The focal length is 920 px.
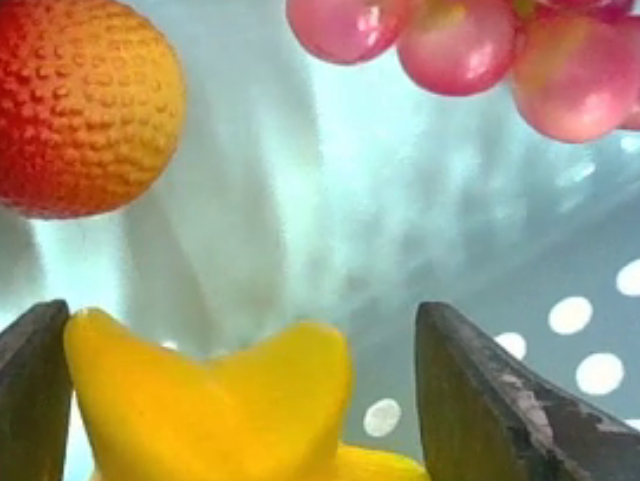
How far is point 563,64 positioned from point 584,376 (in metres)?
0.068

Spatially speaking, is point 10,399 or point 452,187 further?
point 452,187

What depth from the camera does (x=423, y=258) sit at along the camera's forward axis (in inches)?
7.84

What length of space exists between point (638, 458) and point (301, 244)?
114 mm

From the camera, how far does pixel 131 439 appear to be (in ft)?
0.403

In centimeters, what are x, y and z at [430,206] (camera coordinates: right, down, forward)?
(2.2, -0.7, 19.1)

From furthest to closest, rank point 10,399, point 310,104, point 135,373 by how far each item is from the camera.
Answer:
point 310,104 > point 135,373 > point 10,399

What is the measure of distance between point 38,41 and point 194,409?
5.7 cm

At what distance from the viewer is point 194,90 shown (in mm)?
170

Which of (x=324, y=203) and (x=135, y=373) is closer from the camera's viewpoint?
(x=135, y=373)

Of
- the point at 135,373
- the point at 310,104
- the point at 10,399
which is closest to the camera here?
the point at 10,399

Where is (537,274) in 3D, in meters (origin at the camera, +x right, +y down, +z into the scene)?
(0.046, 0.007, 0.200)

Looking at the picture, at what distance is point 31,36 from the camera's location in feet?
0.422

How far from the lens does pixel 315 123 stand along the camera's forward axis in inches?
6.98

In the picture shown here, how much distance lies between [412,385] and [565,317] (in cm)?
3.6

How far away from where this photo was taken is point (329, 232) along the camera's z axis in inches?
7.58

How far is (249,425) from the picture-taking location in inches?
5.03

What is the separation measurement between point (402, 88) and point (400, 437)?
0.073 m

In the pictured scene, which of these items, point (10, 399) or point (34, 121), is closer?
point (10, 399)

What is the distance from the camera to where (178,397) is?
12.7 centimetres

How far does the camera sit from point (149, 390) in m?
0.126

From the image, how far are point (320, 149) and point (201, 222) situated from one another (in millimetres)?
29

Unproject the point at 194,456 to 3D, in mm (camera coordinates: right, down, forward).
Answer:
(-17, 29, 124)
